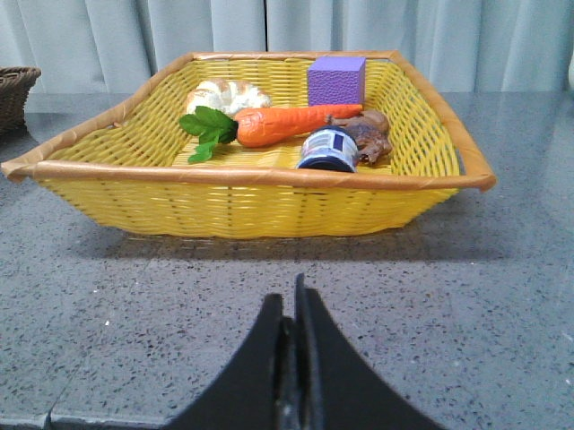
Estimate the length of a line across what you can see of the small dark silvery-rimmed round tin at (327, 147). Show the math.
Real span: about 4.4 cm
Opposite edges: (302, 145), (357, 150)
Span in the image = sqrt((357 - 302)^2 + (150 - 145)^2) = 55 px
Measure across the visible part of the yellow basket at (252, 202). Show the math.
Real span: about 29.0 cm
Opposite edges: (37, 146), (475, 144)
Span in the image = sqrt((475 - 37)^2 + (146 - 144)^2) = 438 px
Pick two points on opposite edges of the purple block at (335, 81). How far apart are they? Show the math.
Real span: about 6.4 cm
Opposite edges: (308, 81), (364, 81)
Span in the image = 364 - 308 = 56 px
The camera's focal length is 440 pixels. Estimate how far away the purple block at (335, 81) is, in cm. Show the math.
Distance from the camera = focal length * real span / span in the image = 440 * 6.4 / 56 = 50.3 cm
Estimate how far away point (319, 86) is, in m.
0.50
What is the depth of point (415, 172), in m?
0.34
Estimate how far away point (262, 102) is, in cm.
50.3
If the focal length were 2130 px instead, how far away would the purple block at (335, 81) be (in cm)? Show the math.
Distance from the camera = focal length * real span / span in the image = 2130 * 6.4 / 56 = 243.4 cm
